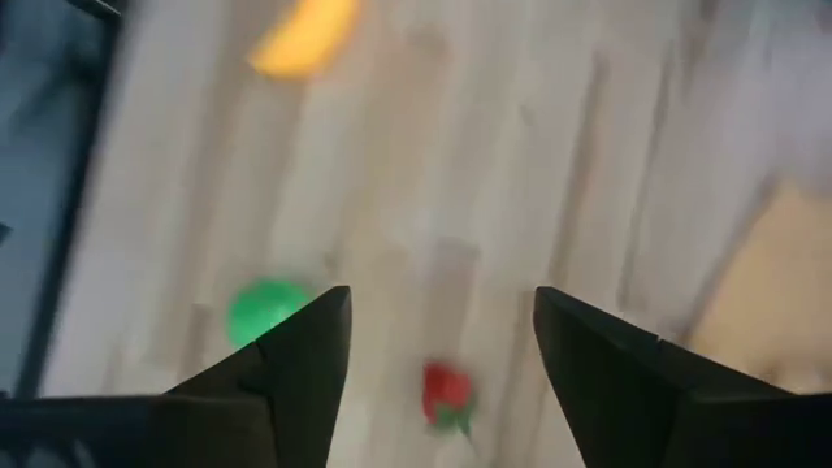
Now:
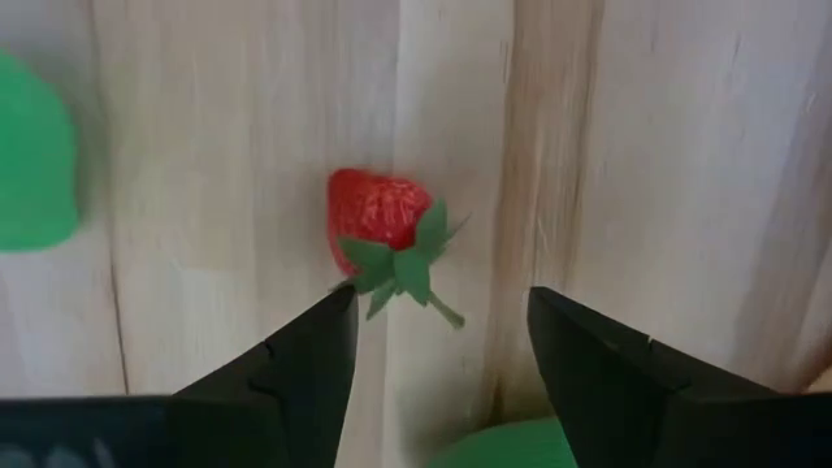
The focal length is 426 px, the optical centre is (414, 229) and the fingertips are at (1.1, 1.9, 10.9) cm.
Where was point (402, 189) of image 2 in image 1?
[462, 383]
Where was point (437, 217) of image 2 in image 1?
[475, 397]
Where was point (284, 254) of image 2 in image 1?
[393, 398]
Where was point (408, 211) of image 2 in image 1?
[463, 392]
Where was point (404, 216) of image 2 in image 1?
[462, 396]
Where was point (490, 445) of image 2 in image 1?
out of view
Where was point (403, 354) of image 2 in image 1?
out of view
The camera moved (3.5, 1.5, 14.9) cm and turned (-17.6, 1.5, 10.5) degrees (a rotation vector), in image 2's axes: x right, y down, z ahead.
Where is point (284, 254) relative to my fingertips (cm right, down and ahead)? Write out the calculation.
Match in image 1: (393, 398)
Lens distortion: small
Without the rotation = (393, 398) rotated by (17.6, -1.5, -10.5) degrees = (401, 262)
Shift in x = 401 − 284 = 117 px
Pixels from centre = 401 − 414 = -13 px
Depth = (focal length × move right − pixels from centre × move ahead) ÷ shift = (426 × 3.5 − (-13) × 14.9) ÷ 117 = (1491 − (-193.7)) ÷ 117 = 1684.7 ÷ 117 = 14.4 cm
Right of the camera = (x − centre x) × depth ÷ focal length = (284 − 414) × 14.4 ÷ 426 = -4.4 cm
Down from the camera = (y − centre y) × depth ÷ focal length = (254 − 229) × 14.4 ÷ 426 = 0.8 cm
Offset = (right, down, depth) − fingertips = (-4.4, 0.8, 14.4) − (1.1, 1.9, 10.9) = (-5.5, -1.1, 3.5) cm
Would the fingertips close on that exact spot? no
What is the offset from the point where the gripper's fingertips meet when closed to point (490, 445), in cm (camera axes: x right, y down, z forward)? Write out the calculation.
Match in image 1: out of view, so can't triangulate
Depth by eye ≈ 13.0 cm
Right of the camera = (x − centre x) × depth ÷ focal length = (490 − 414) × 13.0 ÷ 426 = 2.3 cm
Down from the camera = (y − centre y) × depth ÷ focal length = (445 − 229) × 13.0 ÷ 426 = 6.6 cm
Offset = (right, down, depth) − fingertips = (2.3, 6.6, 13.0) − (1.1, 1.9, 10.9) = (1.2, 4.7, 2.1) cm
Would the fingertips close on that exact spot? no
